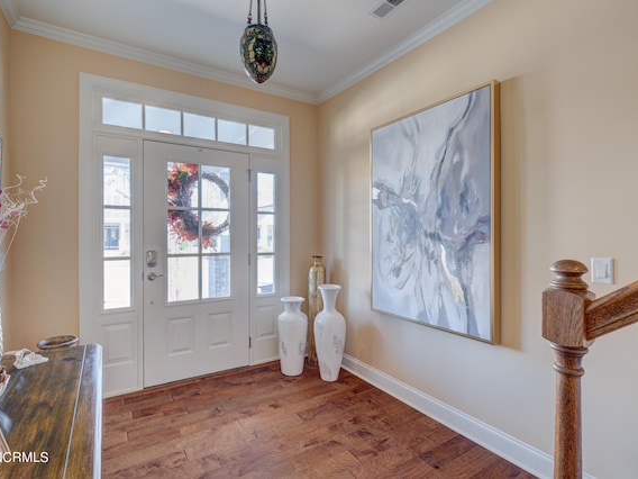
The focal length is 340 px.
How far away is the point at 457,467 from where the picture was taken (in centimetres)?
190

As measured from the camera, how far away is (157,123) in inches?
110

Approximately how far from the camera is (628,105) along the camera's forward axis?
62.0 inches

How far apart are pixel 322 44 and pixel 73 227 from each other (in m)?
2.36

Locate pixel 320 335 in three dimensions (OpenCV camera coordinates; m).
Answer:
(0.01, 0.82, 2.88)

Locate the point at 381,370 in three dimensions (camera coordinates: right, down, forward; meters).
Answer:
(0.52, 1.10, 2.85)

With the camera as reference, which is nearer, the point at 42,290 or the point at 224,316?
the point at 42,290

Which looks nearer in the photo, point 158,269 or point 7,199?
point 7,199

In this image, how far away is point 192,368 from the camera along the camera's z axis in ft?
9.66

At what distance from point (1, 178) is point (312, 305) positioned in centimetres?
250

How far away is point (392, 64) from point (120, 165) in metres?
2.34

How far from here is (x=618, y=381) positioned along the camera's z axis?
1.59m

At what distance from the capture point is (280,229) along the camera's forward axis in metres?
3.39

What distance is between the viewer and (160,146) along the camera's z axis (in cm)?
278

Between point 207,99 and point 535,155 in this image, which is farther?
point 207,99

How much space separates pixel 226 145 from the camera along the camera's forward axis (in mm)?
3087

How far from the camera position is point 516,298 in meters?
1.96

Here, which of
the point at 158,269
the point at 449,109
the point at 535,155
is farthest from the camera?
the point at 158,269

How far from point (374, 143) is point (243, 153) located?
1.23 meters

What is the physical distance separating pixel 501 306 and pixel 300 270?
6.43 ft

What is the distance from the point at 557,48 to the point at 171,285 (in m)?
3.06

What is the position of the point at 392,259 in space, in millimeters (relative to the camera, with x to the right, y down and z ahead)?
(575, 155, 2666)

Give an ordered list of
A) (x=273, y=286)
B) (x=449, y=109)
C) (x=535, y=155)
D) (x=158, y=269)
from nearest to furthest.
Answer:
1. (x=535, y=155)
2. (x=449, y=109)
3. (x=158, y=269)
4. (x=273, y=286)
